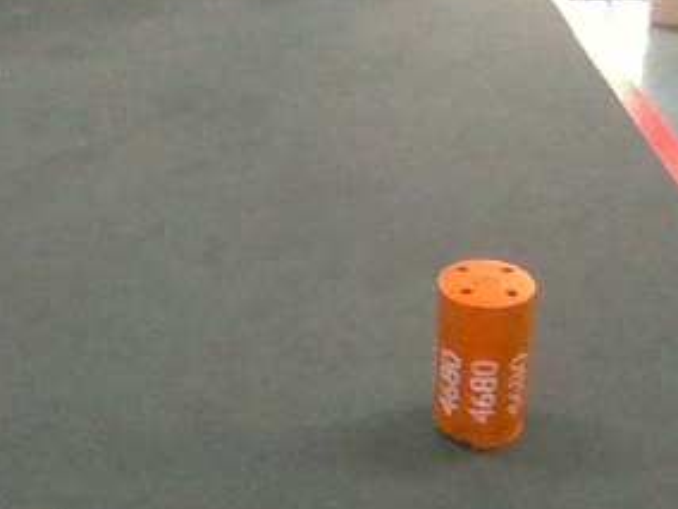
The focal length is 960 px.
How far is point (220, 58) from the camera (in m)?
1.092
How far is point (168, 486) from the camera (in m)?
0.439
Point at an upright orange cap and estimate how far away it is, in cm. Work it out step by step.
Position in the image: (488, 354)
Opposite edges: (478, 450), (488, 259)
Apparent size = √((488 − 478)² + (450 − 259)²) = 191 px
True size ≈ 9.2 cm
Depth = focal length × true size / apparent size = 960 × 9.2 / 191 = 46.2 cm
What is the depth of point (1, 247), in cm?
66.2
